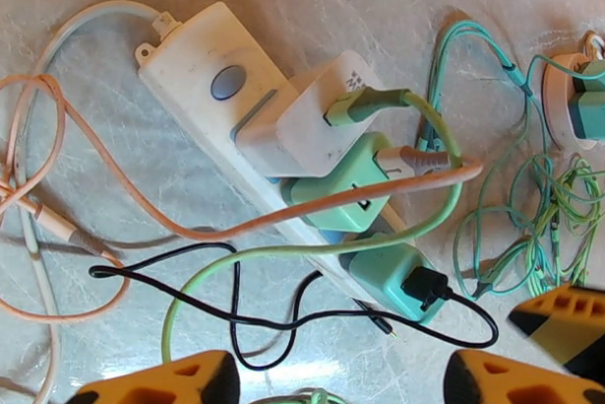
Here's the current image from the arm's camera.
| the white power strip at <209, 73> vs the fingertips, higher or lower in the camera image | higher |
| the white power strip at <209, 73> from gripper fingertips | 0.13 m |
